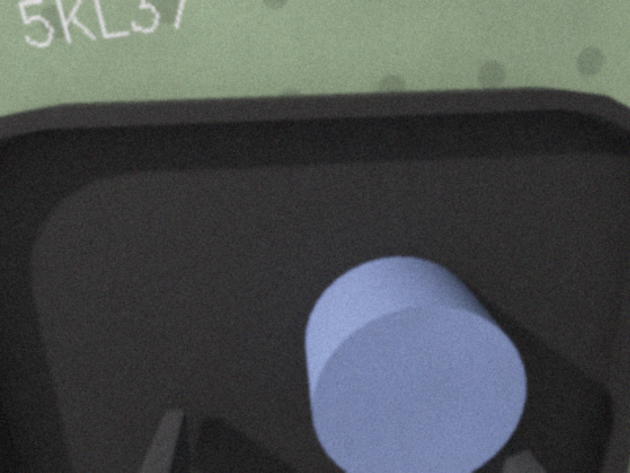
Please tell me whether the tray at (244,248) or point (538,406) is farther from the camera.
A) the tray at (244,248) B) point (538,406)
B
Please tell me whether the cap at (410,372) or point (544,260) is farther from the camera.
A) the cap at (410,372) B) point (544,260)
B
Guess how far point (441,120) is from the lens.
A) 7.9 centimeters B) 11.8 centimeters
B
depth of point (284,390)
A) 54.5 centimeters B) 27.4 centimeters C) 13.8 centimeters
C
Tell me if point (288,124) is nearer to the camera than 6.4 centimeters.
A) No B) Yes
A
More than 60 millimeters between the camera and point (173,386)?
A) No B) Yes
B
